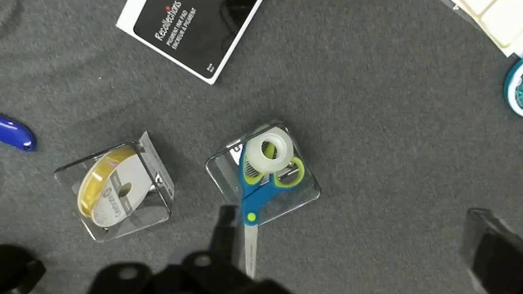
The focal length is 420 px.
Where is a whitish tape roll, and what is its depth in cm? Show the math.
Pixel: (268, 165)
Edge pixels: (250, 162), (291, 141)
Size in pixels = sqrt((291 - 250)^2 + (162 - 141)^2) = 46 px
True size: about 5.4 cm
Depth = focal length * true size / size in pixels = 420 * 5.4 / 46 = 49.3 cm
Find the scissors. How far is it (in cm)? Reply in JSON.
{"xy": [260, 192], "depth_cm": 47.9}
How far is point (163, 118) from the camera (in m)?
0.51
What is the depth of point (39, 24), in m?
0.47
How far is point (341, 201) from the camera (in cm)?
56.2
